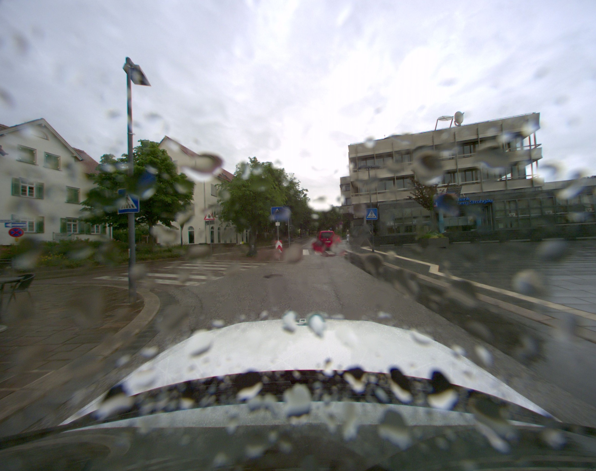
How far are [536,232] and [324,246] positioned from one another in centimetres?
1744

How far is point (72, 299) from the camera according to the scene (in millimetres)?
5785

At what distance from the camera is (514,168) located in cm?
2828

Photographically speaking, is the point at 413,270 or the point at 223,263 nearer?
the point at 413,270

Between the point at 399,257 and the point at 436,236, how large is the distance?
5.77 m

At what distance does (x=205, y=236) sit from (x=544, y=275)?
102 feet

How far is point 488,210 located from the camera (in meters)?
24.9

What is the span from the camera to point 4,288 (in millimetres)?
3939

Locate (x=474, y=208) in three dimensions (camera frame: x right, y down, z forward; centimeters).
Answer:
(1955, -284, 2528)

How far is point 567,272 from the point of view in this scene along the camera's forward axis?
265 inches

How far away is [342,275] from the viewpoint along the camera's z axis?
8.32 metres

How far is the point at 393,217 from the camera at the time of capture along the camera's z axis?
2716 centimetres

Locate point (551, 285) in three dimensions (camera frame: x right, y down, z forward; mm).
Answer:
(6175, 1262, 5528)

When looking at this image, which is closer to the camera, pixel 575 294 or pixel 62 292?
pixel 575 294

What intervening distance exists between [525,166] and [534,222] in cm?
886

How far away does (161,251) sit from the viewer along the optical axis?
760 inches

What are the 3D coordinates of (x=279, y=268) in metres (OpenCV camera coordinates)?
(-1.07, 1.59, 10.58)

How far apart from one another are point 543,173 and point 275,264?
34002 mm

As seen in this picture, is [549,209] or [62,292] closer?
[62,292]

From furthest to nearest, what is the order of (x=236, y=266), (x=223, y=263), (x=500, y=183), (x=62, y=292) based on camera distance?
1. (x=500, y=183)
2. (x=223, y=263)
3. (x=236, y=266)
4. (x=62, y=292)

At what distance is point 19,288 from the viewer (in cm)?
492

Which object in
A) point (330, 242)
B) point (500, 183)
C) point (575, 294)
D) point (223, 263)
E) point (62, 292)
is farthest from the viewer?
point (500, 183)

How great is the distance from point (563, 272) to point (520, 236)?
1522cm
